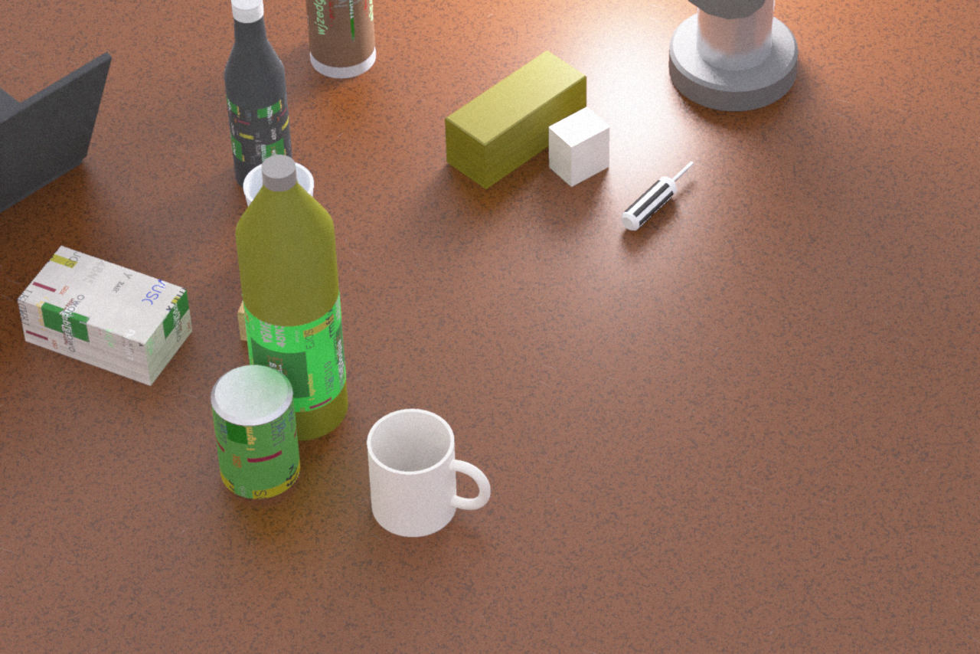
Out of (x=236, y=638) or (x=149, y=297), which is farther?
(x=149, y=297)

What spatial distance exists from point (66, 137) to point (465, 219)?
1.333 ft

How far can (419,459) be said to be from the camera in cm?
273.2

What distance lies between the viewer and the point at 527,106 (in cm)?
300.0

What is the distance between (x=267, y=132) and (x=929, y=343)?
68.4cm

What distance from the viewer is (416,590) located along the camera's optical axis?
2653mm

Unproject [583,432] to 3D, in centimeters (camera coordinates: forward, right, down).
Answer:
(277.9, 8.8, 9.9)

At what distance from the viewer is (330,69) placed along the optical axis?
10.245ft

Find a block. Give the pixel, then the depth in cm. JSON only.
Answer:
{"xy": [513, 119], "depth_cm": 298.7}

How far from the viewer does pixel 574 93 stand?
3031 millimetres

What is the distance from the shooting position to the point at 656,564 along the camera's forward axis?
266.9 centimetres

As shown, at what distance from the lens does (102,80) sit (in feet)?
9.519

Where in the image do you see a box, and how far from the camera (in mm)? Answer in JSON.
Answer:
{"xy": [105, 315], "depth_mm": 2813}

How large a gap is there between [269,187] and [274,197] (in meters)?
0.011

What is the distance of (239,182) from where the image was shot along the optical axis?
3.016 m

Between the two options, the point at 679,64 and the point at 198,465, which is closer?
the point at 198,465

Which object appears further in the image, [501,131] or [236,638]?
[501,131]

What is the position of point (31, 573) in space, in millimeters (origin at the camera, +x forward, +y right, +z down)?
(2675, -413, 222)

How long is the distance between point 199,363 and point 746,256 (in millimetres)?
550
